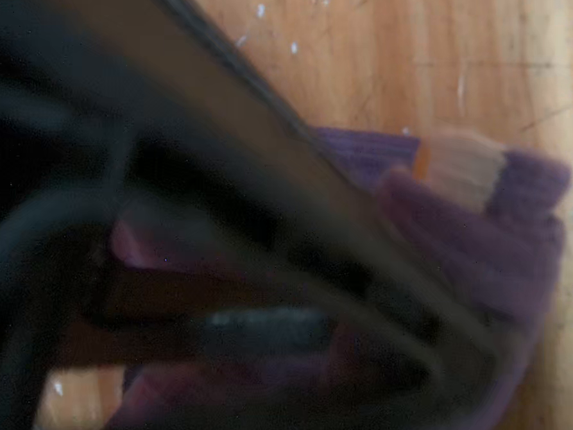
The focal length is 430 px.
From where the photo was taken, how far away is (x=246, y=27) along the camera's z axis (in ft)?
0.39

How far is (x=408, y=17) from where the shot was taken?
87 mm

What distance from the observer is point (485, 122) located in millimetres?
78

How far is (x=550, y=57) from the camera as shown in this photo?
6.9 centimetres

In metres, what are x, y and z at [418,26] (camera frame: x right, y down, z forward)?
(0.028, -0.037, 0.086)

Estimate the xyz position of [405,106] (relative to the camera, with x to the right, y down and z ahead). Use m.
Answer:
(0.026, -0.022, 0.090)

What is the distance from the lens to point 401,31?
88mm

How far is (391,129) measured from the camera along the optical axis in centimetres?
9.2

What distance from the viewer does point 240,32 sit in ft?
0.40

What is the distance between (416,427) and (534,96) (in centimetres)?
5.8

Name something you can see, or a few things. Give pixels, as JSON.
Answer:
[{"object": "purple sock", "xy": [480, 257]}]

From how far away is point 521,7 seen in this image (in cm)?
7.1
